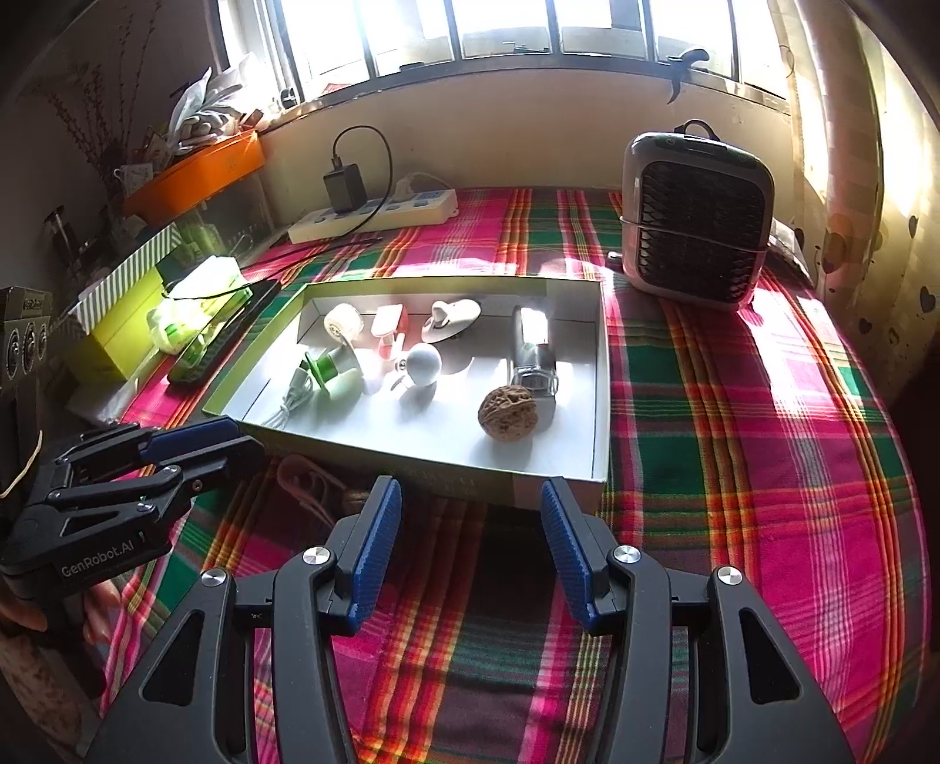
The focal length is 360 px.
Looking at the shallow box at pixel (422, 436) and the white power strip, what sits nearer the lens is the shallow box.
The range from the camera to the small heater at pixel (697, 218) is 8 inches.
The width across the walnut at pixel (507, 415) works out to 1 inch.
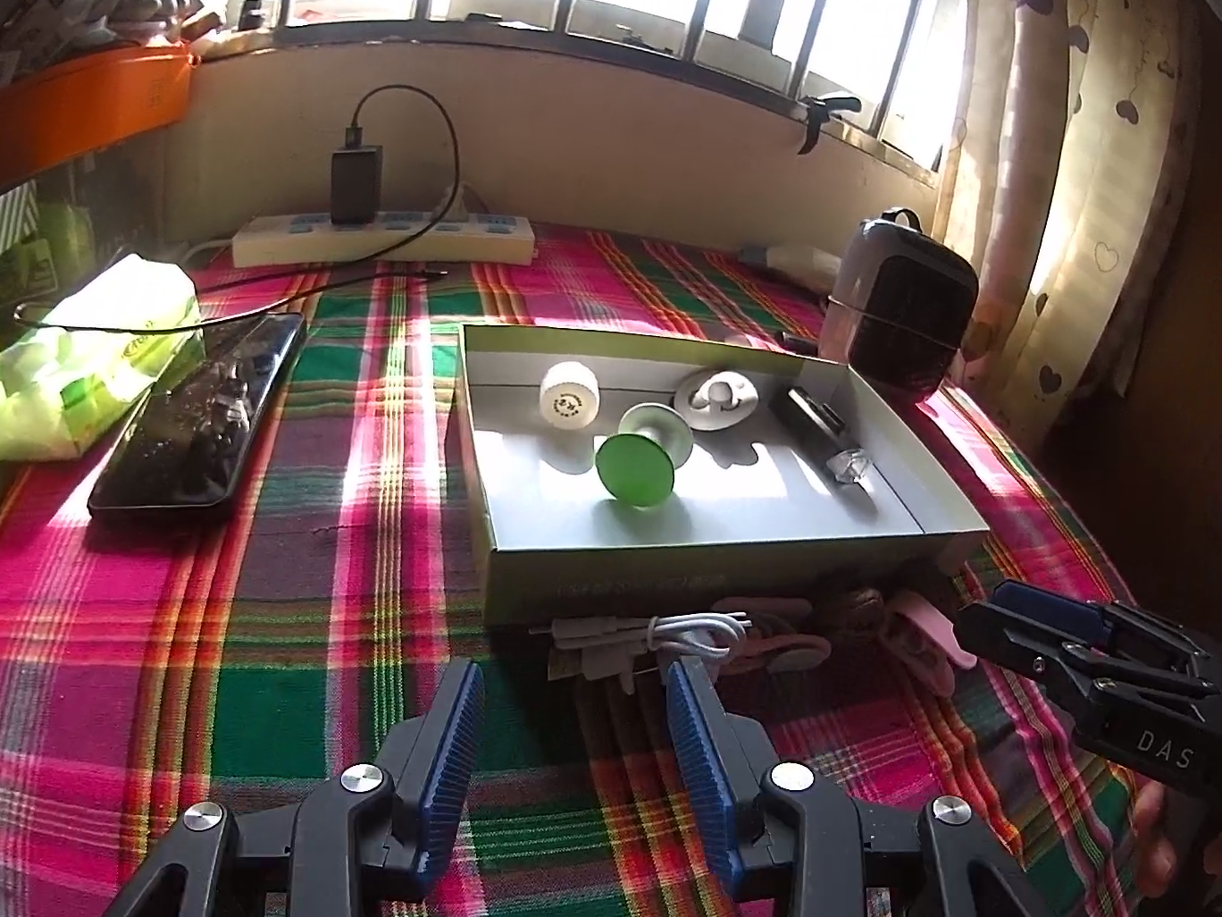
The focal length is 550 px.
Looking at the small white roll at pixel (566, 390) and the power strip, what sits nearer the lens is the small white roll.
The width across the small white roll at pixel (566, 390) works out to 1 inch.
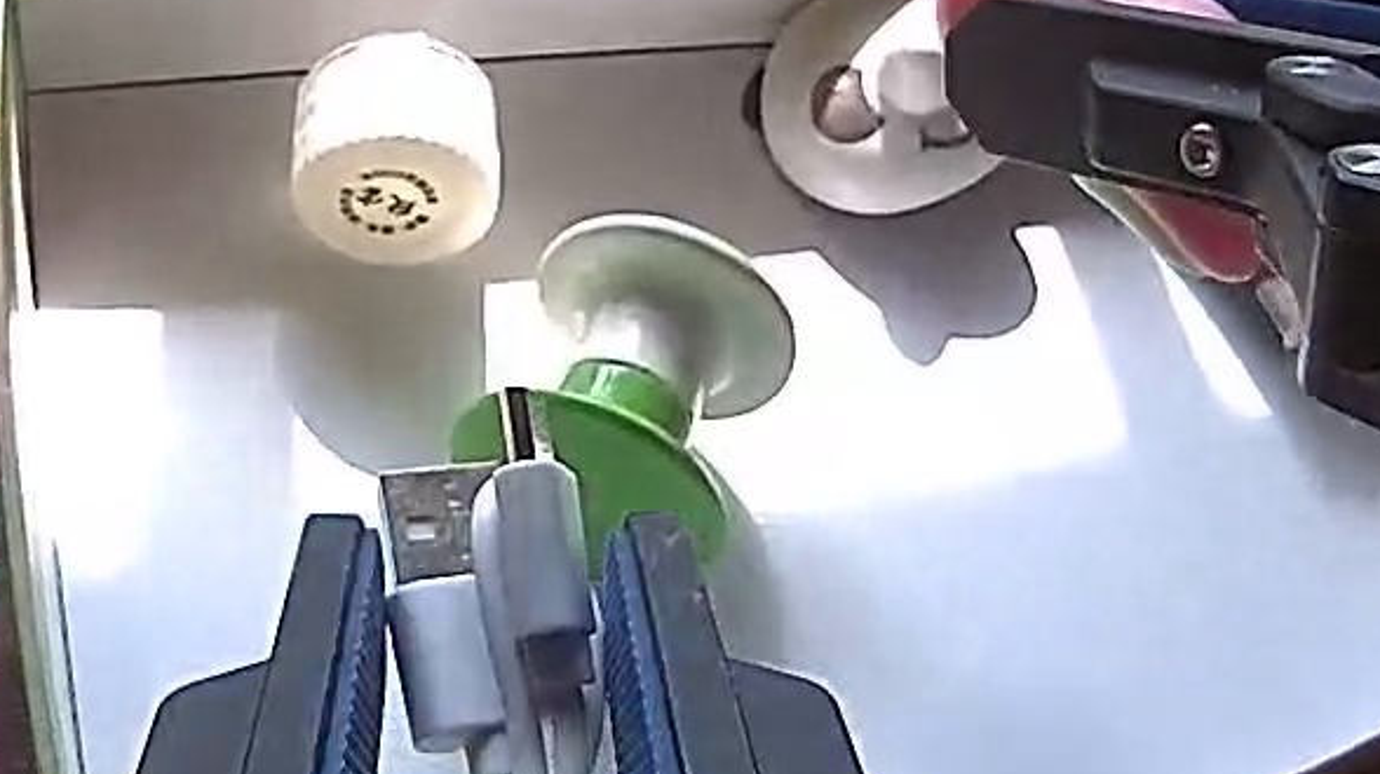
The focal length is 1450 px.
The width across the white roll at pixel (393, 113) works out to 1 inch.
